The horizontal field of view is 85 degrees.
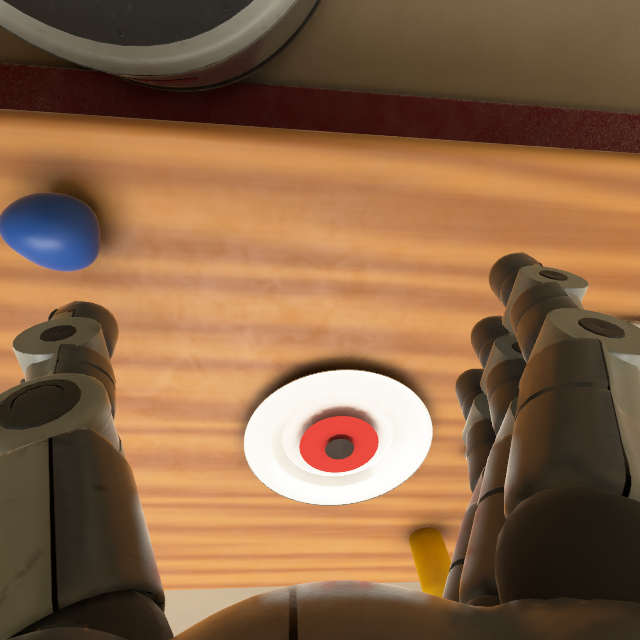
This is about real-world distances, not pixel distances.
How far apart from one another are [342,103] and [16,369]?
69.1 centimetres

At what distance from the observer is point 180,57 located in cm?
45.1

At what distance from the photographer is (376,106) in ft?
2.283

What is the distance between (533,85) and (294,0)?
546mm

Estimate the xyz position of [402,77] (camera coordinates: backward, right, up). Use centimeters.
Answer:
(-69.2, 16.4, 48.1)

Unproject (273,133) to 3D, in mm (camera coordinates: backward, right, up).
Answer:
(-317, -42, 170)

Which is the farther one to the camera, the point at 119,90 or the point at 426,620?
the point at 119,90

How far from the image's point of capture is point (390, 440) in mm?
500

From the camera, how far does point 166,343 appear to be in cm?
40.9

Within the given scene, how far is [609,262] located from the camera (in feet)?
1.290

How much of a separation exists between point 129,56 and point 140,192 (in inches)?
10.11

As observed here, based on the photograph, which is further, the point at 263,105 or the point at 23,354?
the point at 263,105

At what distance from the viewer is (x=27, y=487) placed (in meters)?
0.069

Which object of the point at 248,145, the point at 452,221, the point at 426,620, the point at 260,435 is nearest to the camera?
the point at 426,620

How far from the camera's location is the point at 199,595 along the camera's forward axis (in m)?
1.581

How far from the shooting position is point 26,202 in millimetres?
283

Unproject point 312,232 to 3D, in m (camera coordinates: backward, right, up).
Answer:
(-0.357, -0.008, 0.090)

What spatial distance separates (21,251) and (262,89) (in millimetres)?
561

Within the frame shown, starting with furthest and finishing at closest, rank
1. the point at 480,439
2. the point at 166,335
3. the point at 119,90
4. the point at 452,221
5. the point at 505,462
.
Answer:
the point at 119,90 → the point at 166,335 → the point at 452,221 → the point at 480,439 → the point at 505,462

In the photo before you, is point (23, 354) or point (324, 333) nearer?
point (23, 354)

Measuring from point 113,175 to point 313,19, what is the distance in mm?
557

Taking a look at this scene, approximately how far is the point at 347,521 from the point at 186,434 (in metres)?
0.318

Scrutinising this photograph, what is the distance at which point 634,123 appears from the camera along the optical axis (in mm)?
738
